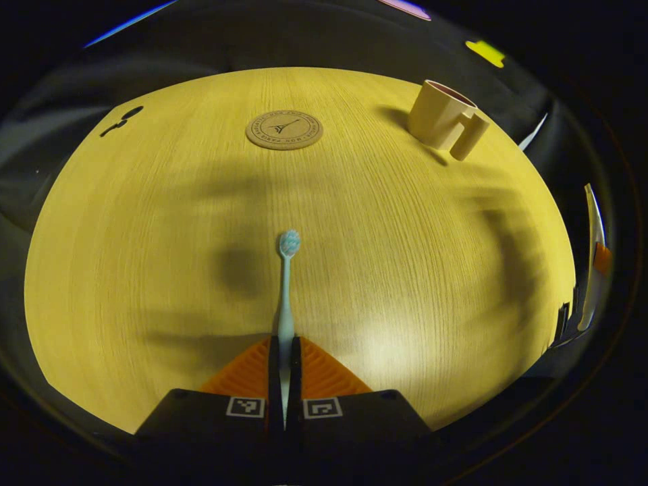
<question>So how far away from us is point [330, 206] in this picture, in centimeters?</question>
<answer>Around 18.1 centimeters.</answer>
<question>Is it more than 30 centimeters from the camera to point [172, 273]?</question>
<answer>Nope.</answer>
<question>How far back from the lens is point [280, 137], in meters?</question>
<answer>Close to 0.208 meters.</answer>
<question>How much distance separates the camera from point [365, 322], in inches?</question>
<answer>Roughly 5.8 inches from the viewpoint.</answer>
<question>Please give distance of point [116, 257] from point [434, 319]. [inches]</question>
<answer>My estimate is 11.3 inches.</answer>
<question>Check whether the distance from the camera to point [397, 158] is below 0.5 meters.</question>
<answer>Yep.</answer>
